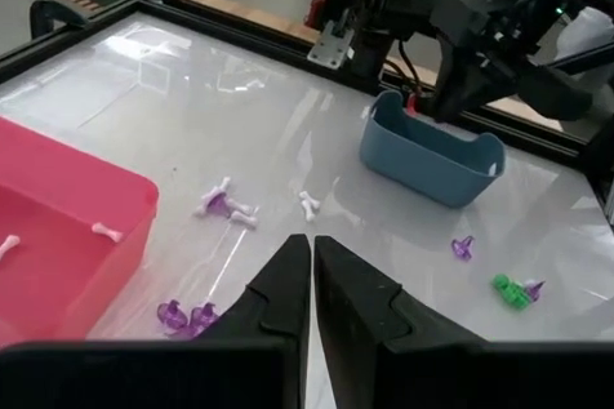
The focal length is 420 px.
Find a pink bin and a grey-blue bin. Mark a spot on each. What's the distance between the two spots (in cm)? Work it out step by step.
Pink bin: pixel (40, 189), depth ~ 33.3 cm
Grey-blue bin: pixel (441, 164), depth ~ 43.5 cm
Offset across the image ~ 36.3 cm
Depth offset = 43.5 - 33.3 = 10.2 cm
Distance = sqrt(offset across the image**2 + depth offset**2) = sqrt(36.3**2 + 10.2**2) = 37.7 cm
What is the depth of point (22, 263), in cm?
29.9
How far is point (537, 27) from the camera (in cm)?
32.9
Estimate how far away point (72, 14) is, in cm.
53.9
